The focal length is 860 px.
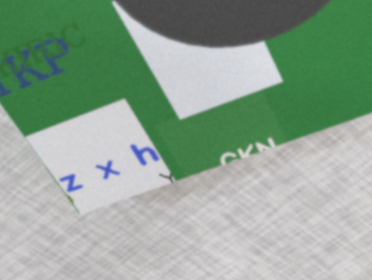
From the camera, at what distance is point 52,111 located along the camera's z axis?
26.2 centimetres

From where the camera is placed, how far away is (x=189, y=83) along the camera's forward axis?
25.7cm

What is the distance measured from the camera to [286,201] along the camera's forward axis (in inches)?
12.22

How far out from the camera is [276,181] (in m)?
0.304

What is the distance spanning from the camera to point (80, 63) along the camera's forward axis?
0.251m

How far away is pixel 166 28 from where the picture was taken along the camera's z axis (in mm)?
172

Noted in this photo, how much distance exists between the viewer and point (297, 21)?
172 millimetres
